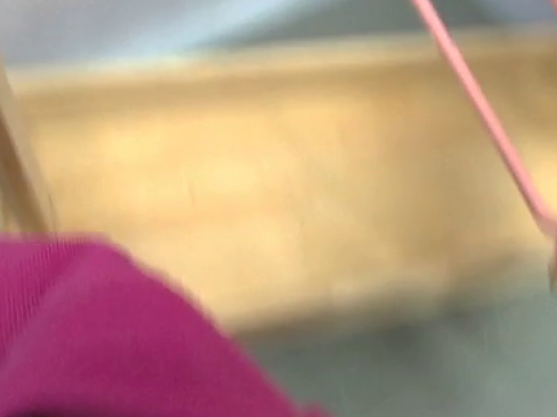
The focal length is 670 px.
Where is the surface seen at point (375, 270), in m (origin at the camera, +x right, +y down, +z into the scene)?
(0.070, 0.044, 0.465)

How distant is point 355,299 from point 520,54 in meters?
0.241

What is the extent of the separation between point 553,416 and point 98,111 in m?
0.387

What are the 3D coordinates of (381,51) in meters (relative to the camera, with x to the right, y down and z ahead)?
(0.078, -0.117, 0.497)

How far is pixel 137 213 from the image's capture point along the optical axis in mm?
458

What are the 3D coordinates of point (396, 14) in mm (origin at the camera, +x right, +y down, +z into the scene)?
(93, -150, 514)

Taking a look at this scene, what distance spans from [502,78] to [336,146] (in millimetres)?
149

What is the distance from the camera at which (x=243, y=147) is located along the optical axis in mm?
478

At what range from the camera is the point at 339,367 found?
17.92 inches

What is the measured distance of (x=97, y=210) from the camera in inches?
17.95

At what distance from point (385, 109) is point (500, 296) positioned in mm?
164

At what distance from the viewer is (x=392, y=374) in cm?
45.7

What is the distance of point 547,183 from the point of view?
49.8 cm

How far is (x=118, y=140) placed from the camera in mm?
471

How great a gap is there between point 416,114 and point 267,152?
11.7 cm

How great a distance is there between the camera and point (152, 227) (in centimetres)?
45.7

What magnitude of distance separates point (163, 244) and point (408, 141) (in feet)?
0.630

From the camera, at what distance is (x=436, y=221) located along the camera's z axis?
0.479 m
